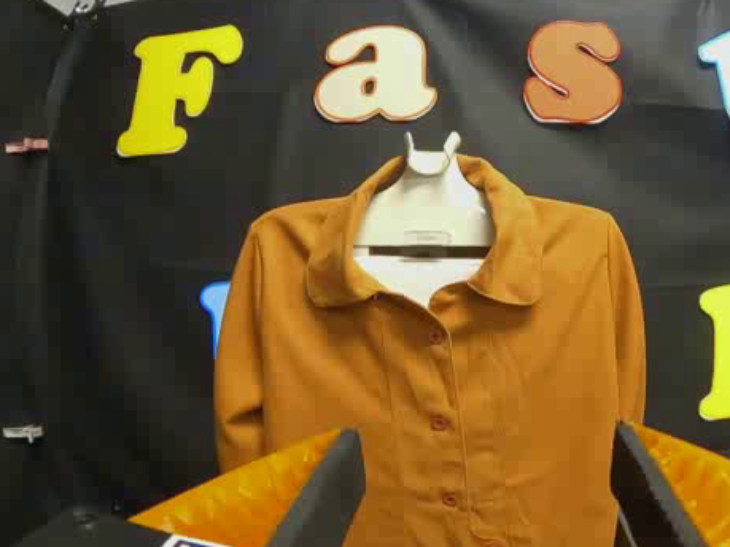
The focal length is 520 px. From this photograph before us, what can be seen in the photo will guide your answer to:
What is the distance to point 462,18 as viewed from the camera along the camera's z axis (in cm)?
94.4

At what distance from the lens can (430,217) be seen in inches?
20.33

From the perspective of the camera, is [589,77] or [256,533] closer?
[256,533]

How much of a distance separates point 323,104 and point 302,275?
568 millimetres

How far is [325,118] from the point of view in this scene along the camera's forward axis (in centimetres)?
95.5

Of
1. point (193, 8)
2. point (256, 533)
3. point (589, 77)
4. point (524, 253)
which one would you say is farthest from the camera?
point (193, 8)

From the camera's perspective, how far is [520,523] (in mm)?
449

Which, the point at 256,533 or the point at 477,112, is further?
the point at 477,112

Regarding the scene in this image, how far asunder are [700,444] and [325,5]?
1321 millimetres

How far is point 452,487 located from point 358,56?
88.3 cm

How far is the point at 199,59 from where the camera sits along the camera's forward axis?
1.014 metres

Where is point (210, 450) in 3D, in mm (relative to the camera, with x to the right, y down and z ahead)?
(-335, 418, 991)

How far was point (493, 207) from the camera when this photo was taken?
49.1 cm

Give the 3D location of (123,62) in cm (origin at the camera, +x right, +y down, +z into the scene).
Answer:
(-61.0, -53.2, 105.3)

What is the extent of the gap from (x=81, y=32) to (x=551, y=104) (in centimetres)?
120.7

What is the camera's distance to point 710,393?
85.0 centimetres

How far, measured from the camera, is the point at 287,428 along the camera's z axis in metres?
0.489

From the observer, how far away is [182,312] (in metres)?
0.992

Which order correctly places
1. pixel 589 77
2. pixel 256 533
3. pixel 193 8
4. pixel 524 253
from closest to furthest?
pixel 256 533 < pixel 524 253 < pixel 589 77 < pixel 193 8

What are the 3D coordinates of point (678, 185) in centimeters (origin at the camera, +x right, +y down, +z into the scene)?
(61.1, -19.2, 87.7)

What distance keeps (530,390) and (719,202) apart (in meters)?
0.733

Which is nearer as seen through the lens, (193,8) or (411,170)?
(411,170)

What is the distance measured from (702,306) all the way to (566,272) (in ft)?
1.959
